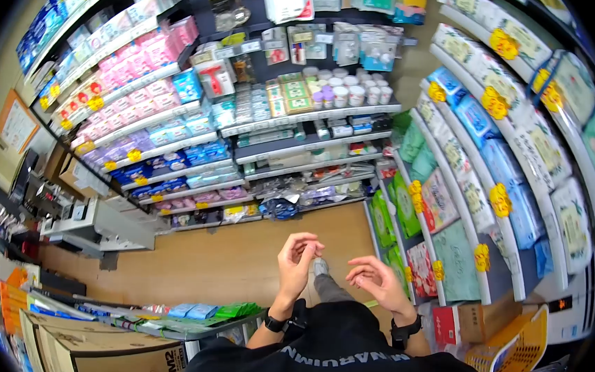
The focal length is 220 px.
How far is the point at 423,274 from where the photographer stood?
3.212 ft

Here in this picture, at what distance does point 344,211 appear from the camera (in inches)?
70.62

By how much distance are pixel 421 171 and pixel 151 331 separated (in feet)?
4.151

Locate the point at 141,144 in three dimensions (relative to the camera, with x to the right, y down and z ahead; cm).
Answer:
(-79.2, -21.6, 86.7)

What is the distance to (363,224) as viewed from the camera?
1759mm

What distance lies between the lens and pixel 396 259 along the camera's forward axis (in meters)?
1.295

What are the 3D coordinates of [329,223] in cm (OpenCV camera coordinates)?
(26.8, 31.6, 178.3)

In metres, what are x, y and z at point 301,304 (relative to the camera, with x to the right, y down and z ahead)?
(0.014, 0.385, 0.622)

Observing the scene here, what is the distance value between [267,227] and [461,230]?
1.475 metres

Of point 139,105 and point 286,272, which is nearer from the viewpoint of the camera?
point 286,272

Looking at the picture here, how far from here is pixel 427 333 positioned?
875 millimetres

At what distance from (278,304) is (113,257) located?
2355 mm

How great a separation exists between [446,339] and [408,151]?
102.0 cm

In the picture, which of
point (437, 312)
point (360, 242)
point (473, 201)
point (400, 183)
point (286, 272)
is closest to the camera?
point (286, 272)

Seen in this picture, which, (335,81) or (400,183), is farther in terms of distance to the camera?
(400,183)

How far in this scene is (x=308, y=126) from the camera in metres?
1.142

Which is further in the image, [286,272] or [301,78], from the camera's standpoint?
[301,78]

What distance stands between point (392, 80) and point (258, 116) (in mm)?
917

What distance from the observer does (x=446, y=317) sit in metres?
0.709

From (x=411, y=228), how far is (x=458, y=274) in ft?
1.769

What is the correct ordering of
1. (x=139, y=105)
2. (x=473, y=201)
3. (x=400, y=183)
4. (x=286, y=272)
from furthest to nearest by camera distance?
(x=400, y=183), (x=139, y=105), (x=473, y=201), (x=286, y=272)

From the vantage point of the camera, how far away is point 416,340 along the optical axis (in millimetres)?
327

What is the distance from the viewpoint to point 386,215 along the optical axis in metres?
1.413
